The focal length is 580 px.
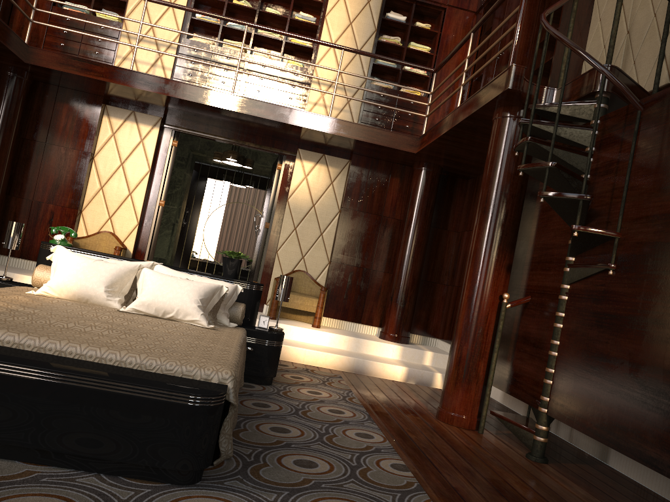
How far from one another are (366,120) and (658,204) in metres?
4.20

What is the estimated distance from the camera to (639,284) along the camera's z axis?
279cm

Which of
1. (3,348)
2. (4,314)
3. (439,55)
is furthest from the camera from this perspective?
(439,55)

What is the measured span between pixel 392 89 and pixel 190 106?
7.58 feet

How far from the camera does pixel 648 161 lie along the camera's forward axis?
9.55ft

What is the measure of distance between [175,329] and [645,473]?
108 inches

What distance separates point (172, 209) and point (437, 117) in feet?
12.1

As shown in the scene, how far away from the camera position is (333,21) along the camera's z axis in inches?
256

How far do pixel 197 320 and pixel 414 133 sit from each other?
4143 millimetres

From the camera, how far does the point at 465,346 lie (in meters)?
3.91

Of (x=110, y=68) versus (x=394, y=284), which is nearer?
(x=110, y=68)

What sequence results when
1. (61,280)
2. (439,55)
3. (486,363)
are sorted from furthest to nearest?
1. (439,55)
2. (486,363)
3. (61,280)

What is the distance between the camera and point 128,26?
20.4 ft

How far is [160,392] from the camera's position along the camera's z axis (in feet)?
6.44

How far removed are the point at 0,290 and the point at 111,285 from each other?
22.8 inches

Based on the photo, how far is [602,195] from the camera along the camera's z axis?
326 centimetres

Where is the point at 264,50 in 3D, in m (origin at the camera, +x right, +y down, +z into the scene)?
(-0.83, -2.35, 6.78)

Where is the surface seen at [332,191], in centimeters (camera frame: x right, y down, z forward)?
(-3, -66, 647)

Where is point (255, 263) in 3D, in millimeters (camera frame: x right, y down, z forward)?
(-918, 140, 6698)

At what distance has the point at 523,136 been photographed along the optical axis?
3.95 meters

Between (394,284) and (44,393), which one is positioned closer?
(44,393)

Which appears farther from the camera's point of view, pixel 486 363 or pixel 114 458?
pixel 486 363

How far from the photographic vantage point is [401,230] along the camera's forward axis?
6225 mm
